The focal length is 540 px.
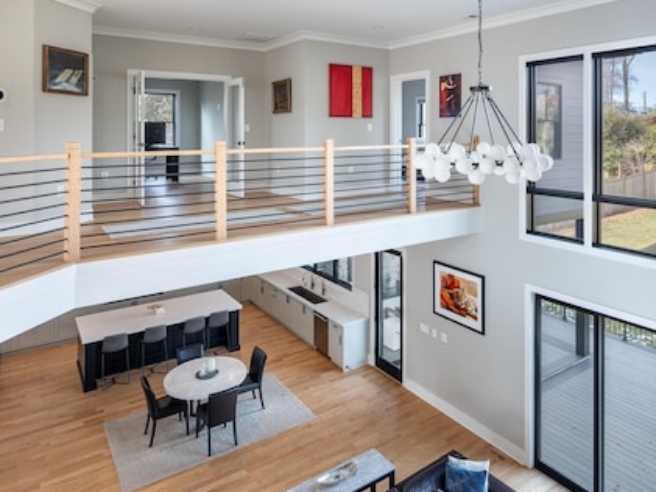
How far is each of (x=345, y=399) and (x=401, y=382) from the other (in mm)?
1016

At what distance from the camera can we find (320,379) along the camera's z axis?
29.8ft

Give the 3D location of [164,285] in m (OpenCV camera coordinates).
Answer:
(-1.42, 0.35, 4.88)

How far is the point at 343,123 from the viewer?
28.5ft

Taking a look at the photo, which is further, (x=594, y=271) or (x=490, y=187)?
(x=490, y=187)

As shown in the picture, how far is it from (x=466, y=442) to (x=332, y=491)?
269 centimetres

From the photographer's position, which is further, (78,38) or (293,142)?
(293,142)

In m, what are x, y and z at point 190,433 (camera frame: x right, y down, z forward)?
(-1.85, 2.57, 7.49)

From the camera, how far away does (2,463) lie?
6.95m

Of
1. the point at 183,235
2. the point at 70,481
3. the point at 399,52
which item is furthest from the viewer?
the point at 399,52

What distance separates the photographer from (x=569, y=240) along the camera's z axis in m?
5.83

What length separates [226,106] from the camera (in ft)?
31.6

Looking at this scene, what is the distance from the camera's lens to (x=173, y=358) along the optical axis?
1021 centimetres

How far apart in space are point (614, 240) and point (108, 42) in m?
7.52

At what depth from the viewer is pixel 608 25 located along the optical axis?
5282 mm

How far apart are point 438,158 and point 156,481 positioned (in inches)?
205

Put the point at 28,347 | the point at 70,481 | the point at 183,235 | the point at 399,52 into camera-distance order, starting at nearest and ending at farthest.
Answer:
1. the point at 183,235
2. the point at 70,481
3. the point at 399,52
4. the point at 28,347

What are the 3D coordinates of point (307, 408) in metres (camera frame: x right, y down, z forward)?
(-0.28, 2.44, 8.05)

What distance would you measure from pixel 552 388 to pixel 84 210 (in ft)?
19.8

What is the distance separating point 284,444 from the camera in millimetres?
7135

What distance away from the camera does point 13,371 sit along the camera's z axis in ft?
31.6

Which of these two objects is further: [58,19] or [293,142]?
[293,142]

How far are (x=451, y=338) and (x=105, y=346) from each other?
540 centimetres
